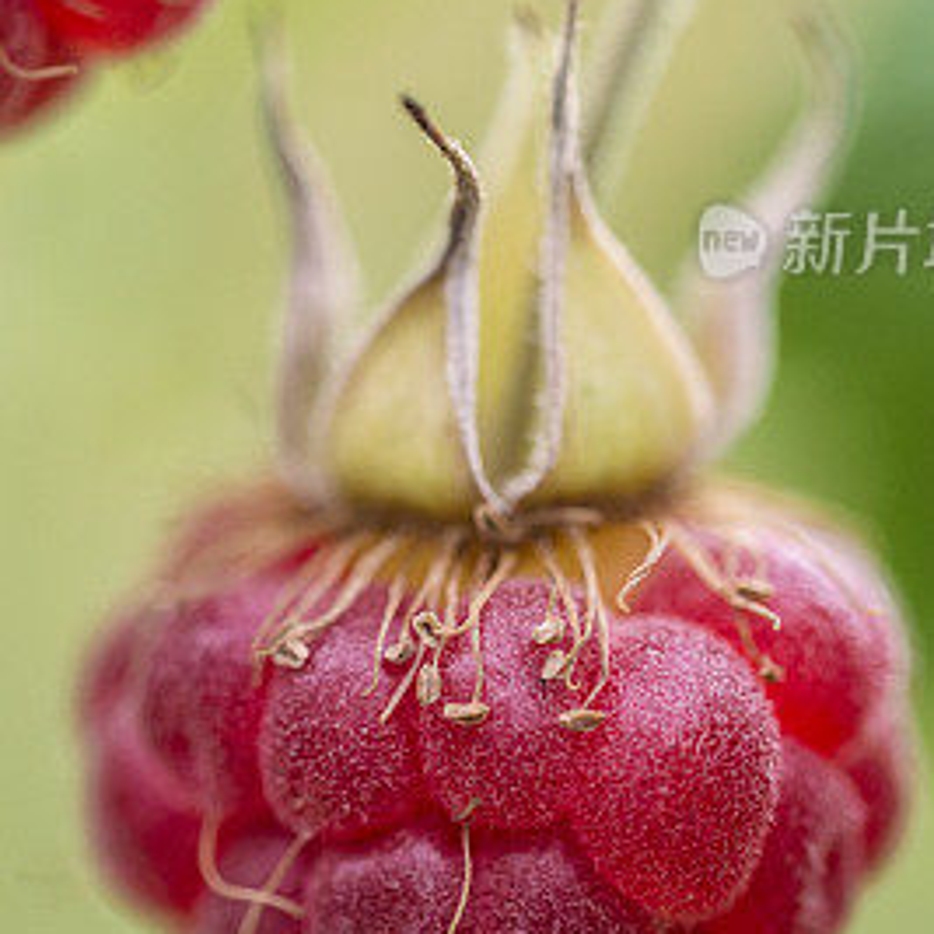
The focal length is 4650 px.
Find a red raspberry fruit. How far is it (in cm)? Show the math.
Pixel: (494, 795)
Edges: (103, 858), (907, 732)
Size in the image = √((907 - 103)² + (858 - 732)²) = 814 px
Actual size ≈ 1.9 cm
Distance from the camera = focal length · actual size / size in the image = 4650 · 1.9 / 814 = 10.9 cm
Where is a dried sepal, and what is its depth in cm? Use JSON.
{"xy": [582, 320], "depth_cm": 11.2}
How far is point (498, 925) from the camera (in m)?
0.105
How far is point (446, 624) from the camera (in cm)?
10.8
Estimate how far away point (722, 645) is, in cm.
10.7
